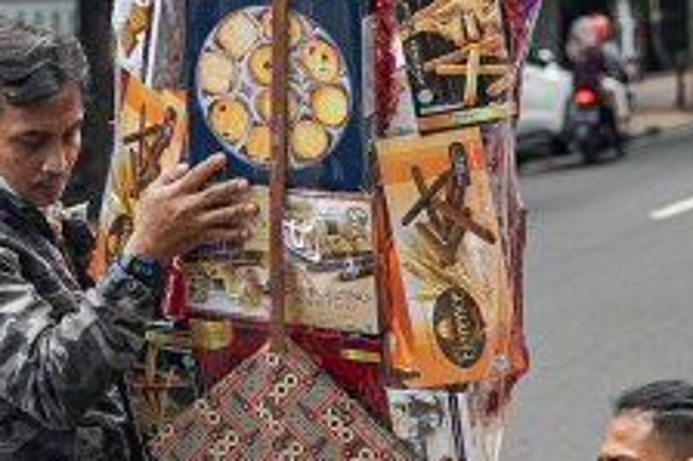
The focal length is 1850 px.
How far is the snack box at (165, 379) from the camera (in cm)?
291.0
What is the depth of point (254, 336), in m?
2.801
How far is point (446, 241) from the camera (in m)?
2.744
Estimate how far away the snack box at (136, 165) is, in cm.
290.8
